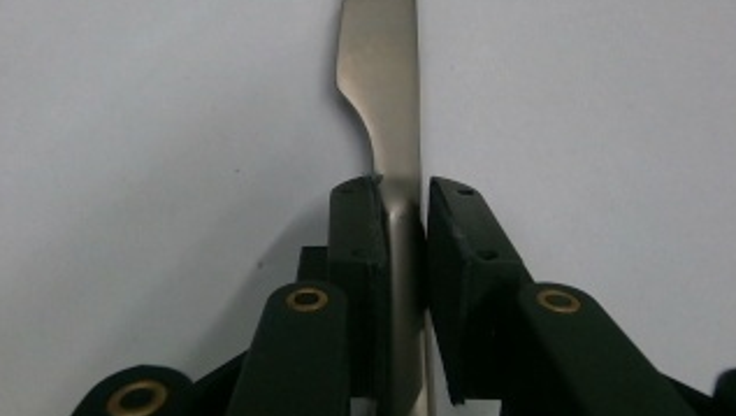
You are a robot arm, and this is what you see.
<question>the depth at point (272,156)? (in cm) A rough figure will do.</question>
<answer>I'd say 12 centimeters.</answer>
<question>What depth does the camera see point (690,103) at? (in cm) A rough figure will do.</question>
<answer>Somewhere near 13 centimeters.</answer>
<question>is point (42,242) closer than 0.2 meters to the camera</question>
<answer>Yes</answer>
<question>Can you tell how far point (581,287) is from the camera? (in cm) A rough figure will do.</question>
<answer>Maybe 11 centimeters.</answer>
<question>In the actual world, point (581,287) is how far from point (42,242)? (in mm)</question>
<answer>Estimated: 119 millimeters.</answer>
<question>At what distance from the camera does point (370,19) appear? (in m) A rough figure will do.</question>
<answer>The camera is 0.11 meters from point (370,19).</answer>
